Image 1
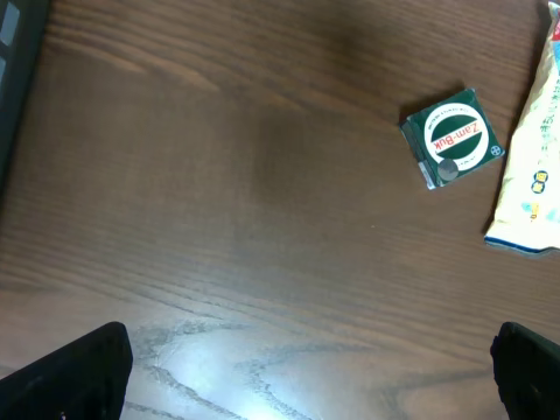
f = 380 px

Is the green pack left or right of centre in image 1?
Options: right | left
right
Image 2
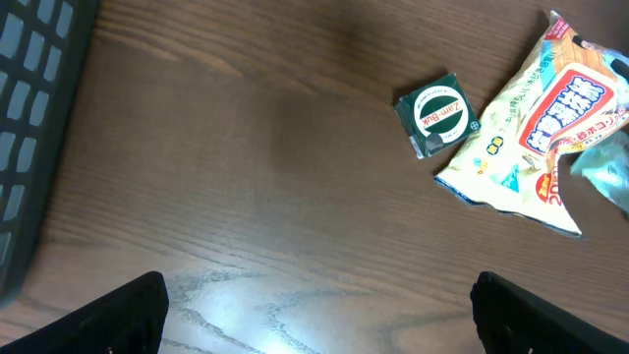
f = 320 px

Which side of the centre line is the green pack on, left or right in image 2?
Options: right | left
right
